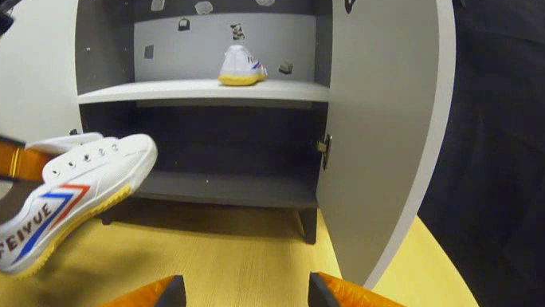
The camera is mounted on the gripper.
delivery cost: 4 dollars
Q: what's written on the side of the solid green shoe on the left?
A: the shoe on the left isn't green, it's white with red and blue stripes, and the lettering on its side looks like "feiyue".
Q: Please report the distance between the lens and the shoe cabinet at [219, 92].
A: about 37.8 centimetres
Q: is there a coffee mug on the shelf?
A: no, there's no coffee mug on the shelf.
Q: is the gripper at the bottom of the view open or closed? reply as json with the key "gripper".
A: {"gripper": "open"}
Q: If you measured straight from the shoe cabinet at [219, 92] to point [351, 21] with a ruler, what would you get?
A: about 22.9 centimetres
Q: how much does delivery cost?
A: delivery costs 4 dollars.
